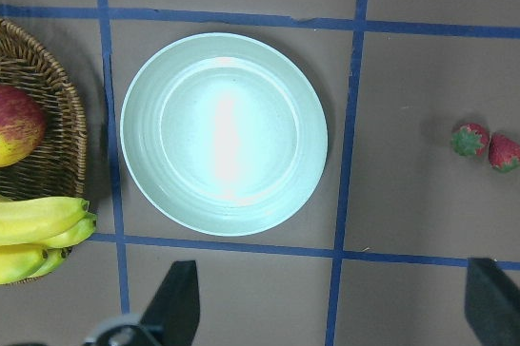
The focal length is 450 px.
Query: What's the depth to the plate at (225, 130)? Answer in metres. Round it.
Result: 0.43 m.
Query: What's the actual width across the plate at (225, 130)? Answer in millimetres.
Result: 194 mm.
